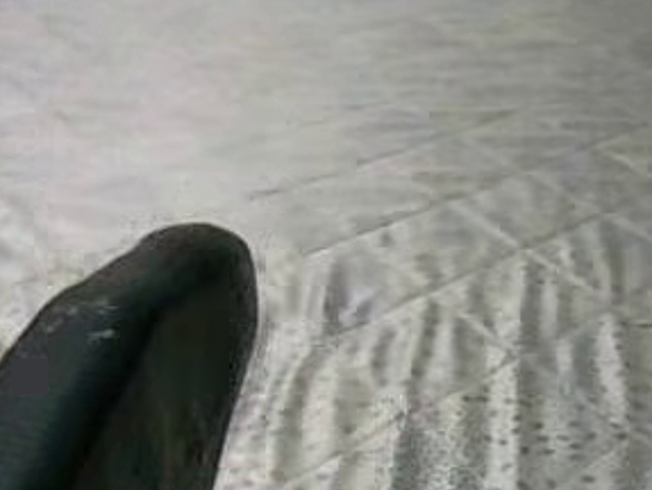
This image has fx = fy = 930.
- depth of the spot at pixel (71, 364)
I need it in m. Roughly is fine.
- ~0.07 metres
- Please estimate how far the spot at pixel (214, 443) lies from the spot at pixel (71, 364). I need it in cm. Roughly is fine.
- ~3 centimetres
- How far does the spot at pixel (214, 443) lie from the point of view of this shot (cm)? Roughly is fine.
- ~10 centimetres
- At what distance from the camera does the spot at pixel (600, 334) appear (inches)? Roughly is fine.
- ~25 inches
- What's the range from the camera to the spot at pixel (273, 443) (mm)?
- ~569 millimetres
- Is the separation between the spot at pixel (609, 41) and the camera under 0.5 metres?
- no
